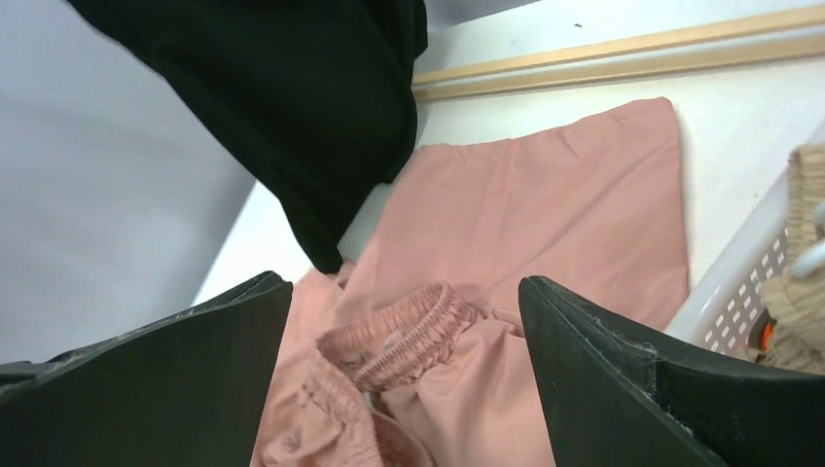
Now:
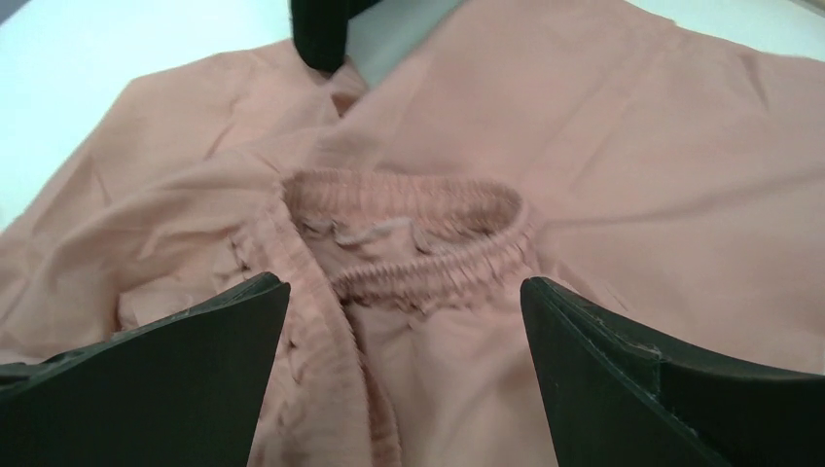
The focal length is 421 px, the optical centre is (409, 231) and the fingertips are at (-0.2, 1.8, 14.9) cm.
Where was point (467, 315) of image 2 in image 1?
[441, 367]
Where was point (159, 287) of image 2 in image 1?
[281, 438]
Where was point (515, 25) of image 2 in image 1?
[421, 191]
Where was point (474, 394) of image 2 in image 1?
[459, 414]
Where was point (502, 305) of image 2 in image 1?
[457, 351]
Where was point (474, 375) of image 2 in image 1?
[457, 402]
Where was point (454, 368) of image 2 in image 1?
[443, 403]
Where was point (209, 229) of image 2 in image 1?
[297, 390]
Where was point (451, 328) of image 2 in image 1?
[435, 379]
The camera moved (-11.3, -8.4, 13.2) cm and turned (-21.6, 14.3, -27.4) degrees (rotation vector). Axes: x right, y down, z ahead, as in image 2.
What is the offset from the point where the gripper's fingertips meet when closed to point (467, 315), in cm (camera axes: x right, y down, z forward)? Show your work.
In image 1: (441, 367)
Lens distortion: small
Without the rotation = (441, 367) rotated by (21.6, -14.3, 27.4) degrees = (311, 185)
Disparity in x = 311 - 467 = -156 px
Pixels from centre = 311 - 409 = -98 px
Depth = (focal length * move right - pixels from centre * move ahead) / disparity = (421 * (-11.3) - (-98) * 13.2) / (-156) = (-4757.3 - (-1293.6)) / (-156) = -3463.7 / (-156) = 22.2 cm
Right of the camera = (x - centre x) * depth / focal length = (467 - 409) * 22.2 / 421 = 3.1 cm
Down from the camera = (y - centre y) * depth / focal length = (315 - 231) * 22.2 / 421 = 4.4 cm
From the fingertips = (right, down, depth) - fingertips = (3.1, 4.4, 22.2) - (-0.2, 1.8, 14.9) = (3.3, 2.6, 7.3) cm
Between the fingers? no
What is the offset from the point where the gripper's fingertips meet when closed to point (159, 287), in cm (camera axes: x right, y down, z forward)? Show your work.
In image 1: (281, 438)
Lens distortion: small
Without the rotation = (281, 438) rotated by (21.6, -14.3, 27.4) degrees = (122, 175)
Disparity in y = 175 - 287 = -112 px
Pixels from centre = 175 - 231 = -56 px
Depth = (focal length * move down - pixels from centre * move ahead) / disparity = (421 * (-8.4) - (-56) * 13.2) / (-112) = (-3536.4 - (-739.2)) / (-112) = -2797.2 / (-112) = 25.0 cm
Right of the camera: about -15.0 cm
Down from the camera: about 3.4 cm
From the fingertips = (right, down, depth) - fingertips = (-15.0, 3.4, 25.0) - (-0.2, 1.8, 14.9) = (-14.8, 1.6, 10.1) cm
Between the fingers? no
